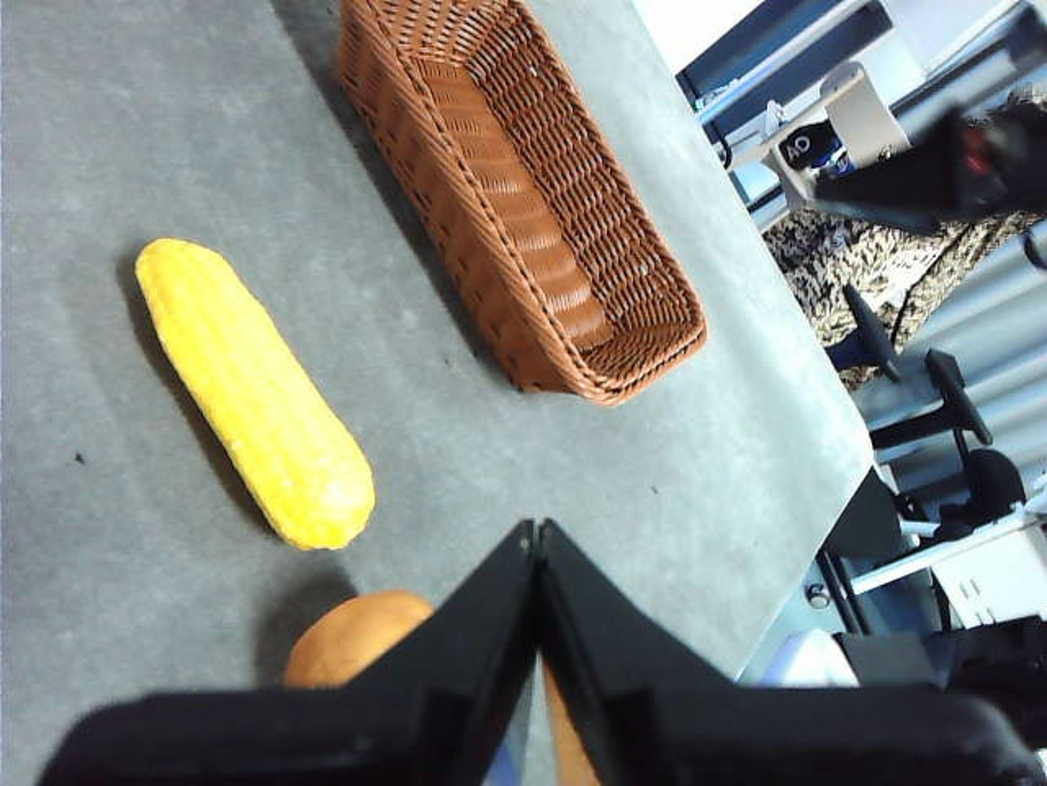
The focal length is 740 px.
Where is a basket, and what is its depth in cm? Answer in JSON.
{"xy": [524, 197], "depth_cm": 52.5}
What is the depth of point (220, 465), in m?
0.287
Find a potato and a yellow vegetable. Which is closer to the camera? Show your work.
Potato: pixel (352, 641), depth ≈ 24.1 cm
Yellow vegetable: pixel (254, 395), depth ≈ 26.8 cm
Compare the depths: 24.1 < 26.8
Answer: potato
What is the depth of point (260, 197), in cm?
36.1
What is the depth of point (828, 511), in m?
0.714
